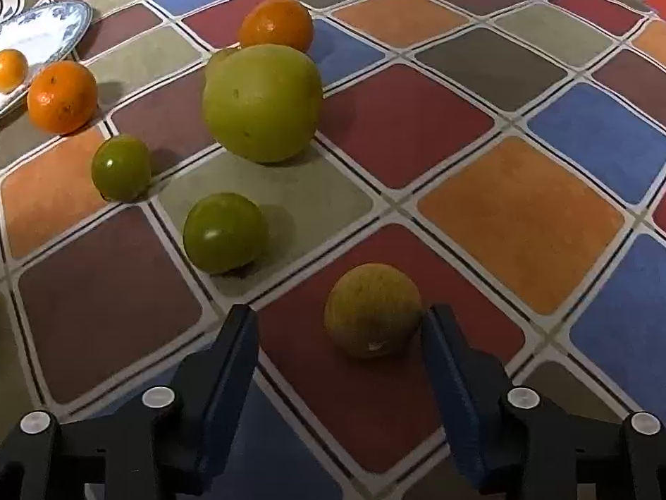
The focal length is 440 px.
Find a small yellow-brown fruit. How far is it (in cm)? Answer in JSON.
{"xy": [373, 311], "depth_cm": 11.7}
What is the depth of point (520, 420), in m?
0.07
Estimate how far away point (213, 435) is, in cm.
7.2
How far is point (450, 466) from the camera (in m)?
0.11
